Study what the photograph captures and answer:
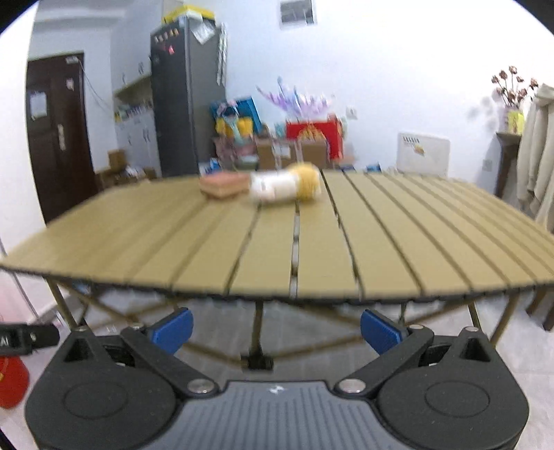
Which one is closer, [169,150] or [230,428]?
[230,428]

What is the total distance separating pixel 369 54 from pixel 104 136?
3.268 meters

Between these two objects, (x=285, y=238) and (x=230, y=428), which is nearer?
(x=230, y=428)

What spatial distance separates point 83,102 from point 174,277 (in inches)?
142.37

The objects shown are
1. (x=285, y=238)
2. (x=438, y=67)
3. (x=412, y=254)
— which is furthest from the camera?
(x=438, y=67)

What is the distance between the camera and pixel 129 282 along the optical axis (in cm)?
24.0

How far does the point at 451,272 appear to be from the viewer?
22.4cm

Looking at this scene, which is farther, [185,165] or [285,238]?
[185,165]

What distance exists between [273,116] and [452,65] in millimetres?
1641

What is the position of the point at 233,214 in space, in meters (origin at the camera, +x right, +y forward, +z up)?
(-0.071, 0.402, 0.056)

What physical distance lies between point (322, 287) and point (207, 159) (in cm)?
225.5

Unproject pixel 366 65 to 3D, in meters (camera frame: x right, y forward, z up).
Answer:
(0.705, 1.589, 1.477)

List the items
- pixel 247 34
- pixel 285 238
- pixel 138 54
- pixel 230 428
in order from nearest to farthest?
1. pixel 230 428
2. pixel 285 238
3. pixel 247 34
4. pixel 138 54

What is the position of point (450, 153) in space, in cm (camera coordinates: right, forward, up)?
(136.6, 160.2, 76.1)

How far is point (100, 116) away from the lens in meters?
2.483

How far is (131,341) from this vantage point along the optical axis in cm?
7.3

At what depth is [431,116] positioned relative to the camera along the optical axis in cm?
155.1

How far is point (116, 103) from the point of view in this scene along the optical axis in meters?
2.602

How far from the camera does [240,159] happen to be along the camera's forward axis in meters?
2.138

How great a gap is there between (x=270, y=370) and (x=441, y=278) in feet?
0.893

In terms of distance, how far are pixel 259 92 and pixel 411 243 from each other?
2334mm

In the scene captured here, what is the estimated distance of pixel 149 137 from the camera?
252.9 cm

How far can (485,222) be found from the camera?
1.123 ft
